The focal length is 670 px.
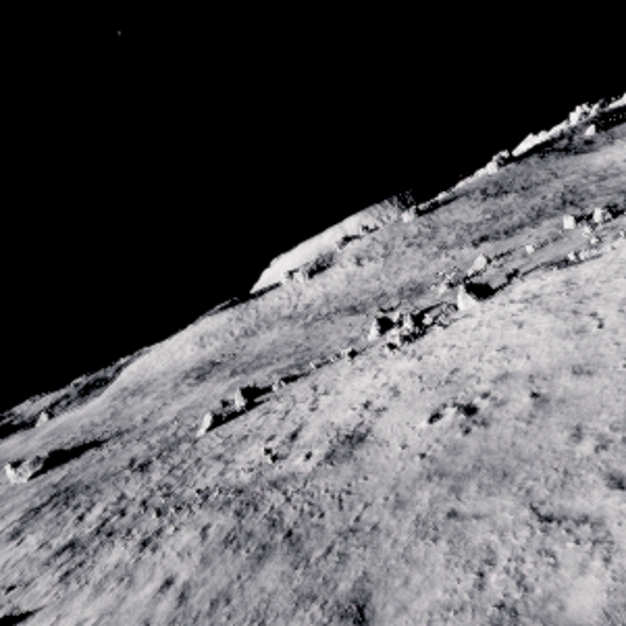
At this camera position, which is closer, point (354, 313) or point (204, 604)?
point (204, 604)

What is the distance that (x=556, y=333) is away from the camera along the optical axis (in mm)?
19599

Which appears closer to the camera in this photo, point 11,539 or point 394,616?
point 394,616

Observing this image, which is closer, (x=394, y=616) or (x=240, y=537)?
(x=394, y=616)

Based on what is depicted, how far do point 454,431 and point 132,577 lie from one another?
30.1 ft

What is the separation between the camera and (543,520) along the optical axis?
412 inches

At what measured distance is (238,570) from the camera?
13932 millimetres

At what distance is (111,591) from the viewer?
54.4ft

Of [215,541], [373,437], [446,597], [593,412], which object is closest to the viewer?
[446,597]

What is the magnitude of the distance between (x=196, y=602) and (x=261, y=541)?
7.59ft

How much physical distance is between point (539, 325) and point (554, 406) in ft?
23.5

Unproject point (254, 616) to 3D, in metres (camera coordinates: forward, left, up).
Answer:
(11.41, 1.05, -5.39)

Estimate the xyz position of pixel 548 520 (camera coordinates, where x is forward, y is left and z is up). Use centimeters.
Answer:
(1040, -329, -308)

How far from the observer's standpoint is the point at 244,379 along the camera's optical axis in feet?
209

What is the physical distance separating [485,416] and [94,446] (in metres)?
61.0

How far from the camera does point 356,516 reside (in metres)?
13.9

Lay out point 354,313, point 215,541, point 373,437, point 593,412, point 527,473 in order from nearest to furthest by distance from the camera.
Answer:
point 527,473, point 593,412, point 215,541, point 373,437, point 354,313

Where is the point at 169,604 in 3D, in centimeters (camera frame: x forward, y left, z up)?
(1380, 314, -640)

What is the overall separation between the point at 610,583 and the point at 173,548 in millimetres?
12451

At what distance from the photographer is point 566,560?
9.24 m

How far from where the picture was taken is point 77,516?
107 ft

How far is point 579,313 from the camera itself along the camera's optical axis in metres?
20.3

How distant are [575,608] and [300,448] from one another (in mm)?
14646
